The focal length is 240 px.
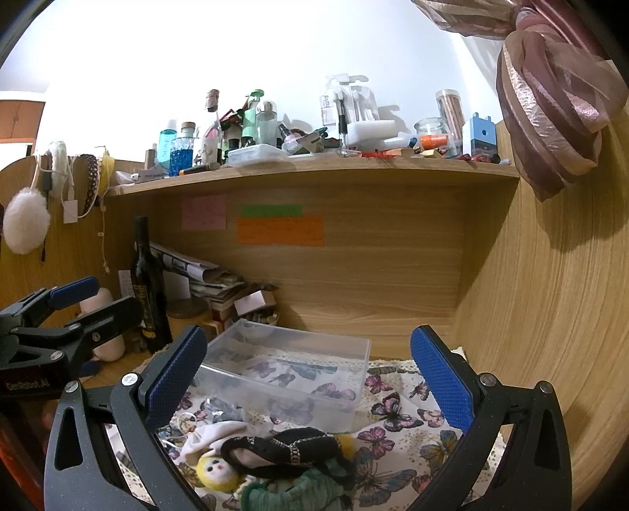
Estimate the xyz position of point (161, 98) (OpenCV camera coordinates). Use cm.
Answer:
(-47.4, -52.5, 54.8)

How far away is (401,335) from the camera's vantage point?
521 mm

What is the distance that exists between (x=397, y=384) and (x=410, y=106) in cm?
56.6

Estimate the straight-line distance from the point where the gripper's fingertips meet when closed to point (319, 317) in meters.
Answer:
0.439

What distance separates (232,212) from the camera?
0.551 m

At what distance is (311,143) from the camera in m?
0.271

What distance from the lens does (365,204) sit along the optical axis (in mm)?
485

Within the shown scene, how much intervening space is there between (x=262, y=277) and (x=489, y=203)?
506 millimetres

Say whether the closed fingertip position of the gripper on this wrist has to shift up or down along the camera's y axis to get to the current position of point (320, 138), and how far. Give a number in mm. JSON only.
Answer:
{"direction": "up", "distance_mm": 191}

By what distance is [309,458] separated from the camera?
164mm

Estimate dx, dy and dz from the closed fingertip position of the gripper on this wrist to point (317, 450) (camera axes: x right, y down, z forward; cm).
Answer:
(0.7, 13.6, 4.3)

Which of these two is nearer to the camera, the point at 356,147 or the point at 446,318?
the point at 356,147

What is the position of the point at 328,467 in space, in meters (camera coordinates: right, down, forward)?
(0.019, 0.191, 0.164)

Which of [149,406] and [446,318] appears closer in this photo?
[149,406]

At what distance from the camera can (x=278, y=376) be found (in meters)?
0.393

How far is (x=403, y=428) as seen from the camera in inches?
10.26

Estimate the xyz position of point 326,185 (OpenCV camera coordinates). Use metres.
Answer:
(0.039, -0.157, 0.490)

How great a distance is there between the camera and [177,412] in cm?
28.0

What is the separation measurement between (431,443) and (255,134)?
55.7 centimetres

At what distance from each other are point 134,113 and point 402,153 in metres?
0.898

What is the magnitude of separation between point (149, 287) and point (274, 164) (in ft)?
1.079

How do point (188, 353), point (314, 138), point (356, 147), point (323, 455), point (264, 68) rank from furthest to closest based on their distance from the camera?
point (264, 68), point (356, 147), point (314, 138), point (323, 455), point (188, 353)

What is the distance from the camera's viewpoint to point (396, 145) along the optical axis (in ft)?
0.993

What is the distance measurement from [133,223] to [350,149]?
53.2 cm

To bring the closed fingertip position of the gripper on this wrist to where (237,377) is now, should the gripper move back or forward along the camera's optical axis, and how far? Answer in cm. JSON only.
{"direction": "forward", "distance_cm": 16.2}

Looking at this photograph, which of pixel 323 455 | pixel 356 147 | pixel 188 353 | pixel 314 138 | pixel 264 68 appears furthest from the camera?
pixel 264 68

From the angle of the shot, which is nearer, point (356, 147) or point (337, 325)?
point (356, 147)
